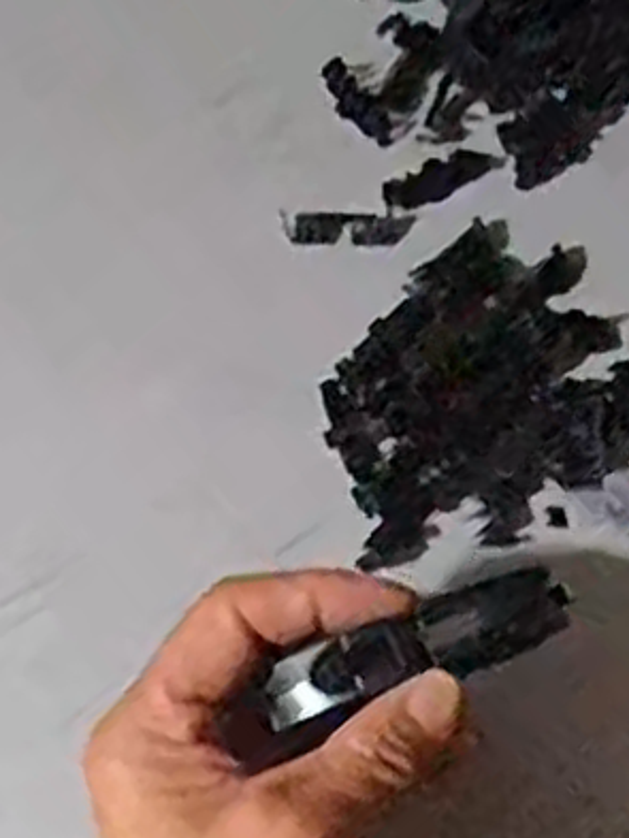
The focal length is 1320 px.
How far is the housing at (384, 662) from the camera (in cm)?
31.6
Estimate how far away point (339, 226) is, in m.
0.424
